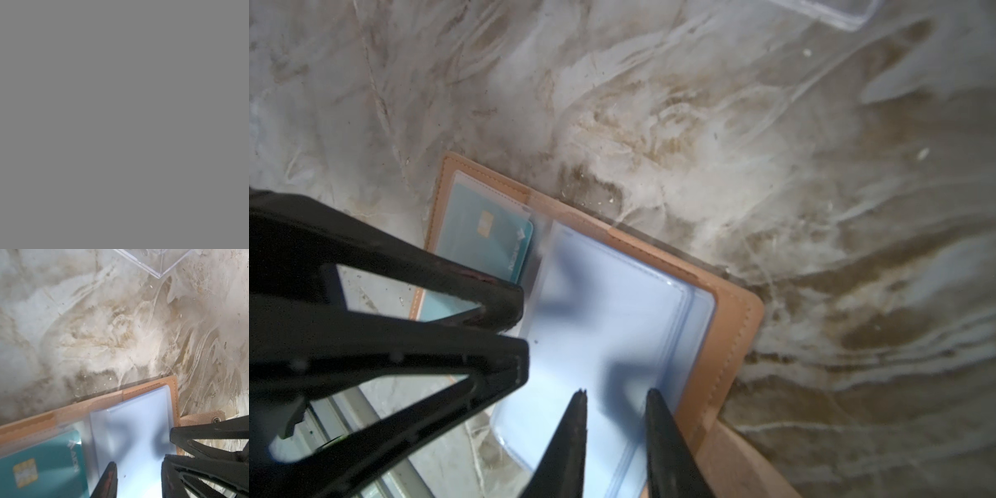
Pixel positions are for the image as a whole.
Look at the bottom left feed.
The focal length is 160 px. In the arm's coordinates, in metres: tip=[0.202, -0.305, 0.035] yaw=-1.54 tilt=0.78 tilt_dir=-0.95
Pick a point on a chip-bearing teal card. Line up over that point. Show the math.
Chip-bearing teal card: at (13, 477)
Where the gripper would land: (121, 460)
Error right in the image ≈ -0.057 m
Error up in the image ≈ 0.011 m (measured parallel to the ground, though from here the point appears below the landing spot)
Image right, in the arm's axes = (cos(yaw), sin(yaw)) = (cos(-1.54), sin(-1.54)) = (0.031, -1.000)
Image up, in the arm's axes = (-sin(yaw), cos(yaw)) = (1.000, 0.031)
Move = error right × image right + error up × image up = -0.057 × (0.031, -1.000) + 0.011 × (1.000, 0.031) = (0.009, 0.057) m
Target = tip + move = (0.202, -0.305) + (0.009, 0.057) = (0.211, -0.248) m
Distance to move = √(0.009² + 0.057²) = 0.058 m
Lined up before moving (within 0.02 m)? 0.058 ≥ 0.02, so no
